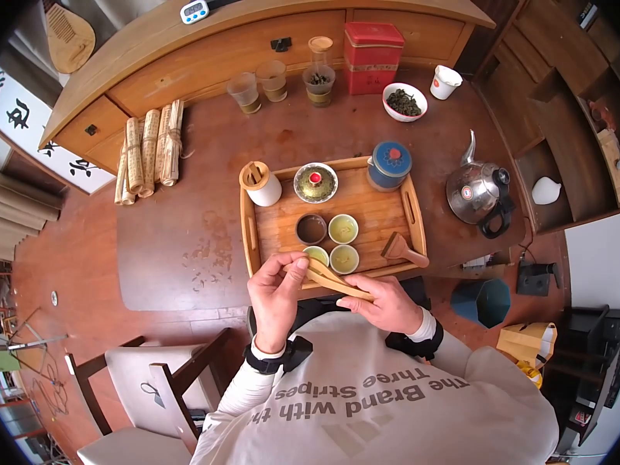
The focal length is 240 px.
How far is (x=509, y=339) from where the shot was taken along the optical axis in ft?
3.06

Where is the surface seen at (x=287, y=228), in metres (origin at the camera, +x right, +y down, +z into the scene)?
(-0.046, -0.009, 0.499)

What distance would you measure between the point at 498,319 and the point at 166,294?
49.73 inches

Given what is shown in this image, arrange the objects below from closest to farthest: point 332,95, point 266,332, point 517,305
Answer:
point 266,332
point 332,95
point 517,305

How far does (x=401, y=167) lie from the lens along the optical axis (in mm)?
390

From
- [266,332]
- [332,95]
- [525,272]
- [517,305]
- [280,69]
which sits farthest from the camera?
[525,272]

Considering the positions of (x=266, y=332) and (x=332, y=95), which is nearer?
(x=266, y=332)

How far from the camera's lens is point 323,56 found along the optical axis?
469 mm

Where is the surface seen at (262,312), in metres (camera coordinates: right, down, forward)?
(-0.063, 0.105, 0.299)

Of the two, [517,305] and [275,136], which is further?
[517,305]

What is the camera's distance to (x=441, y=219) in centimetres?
50.0

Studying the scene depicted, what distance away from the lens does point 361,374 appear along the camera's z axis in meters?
0.27

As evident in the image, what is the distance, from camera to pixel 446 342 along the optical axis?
31.7 cm

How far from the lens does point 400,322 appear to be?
1.010ft

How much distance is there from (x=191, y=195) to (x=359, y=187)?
408mm

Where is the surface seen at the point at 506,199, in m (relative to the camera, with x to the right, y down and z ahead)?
(0.382, -0.066, 0.345)

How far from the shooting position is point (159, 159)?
0.55 m

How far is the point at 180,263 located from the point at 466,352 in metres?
0.64

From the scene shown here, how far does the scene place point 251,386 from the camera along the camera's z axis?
0.31 metres

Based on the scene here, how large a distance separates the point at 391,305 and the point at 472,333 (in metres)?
1.21

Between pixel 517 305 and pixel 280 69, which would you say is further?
pixel 517 305

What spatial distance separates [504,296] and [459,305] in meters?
0.31

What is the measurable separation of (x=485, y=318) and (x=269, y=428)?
103.1 cm
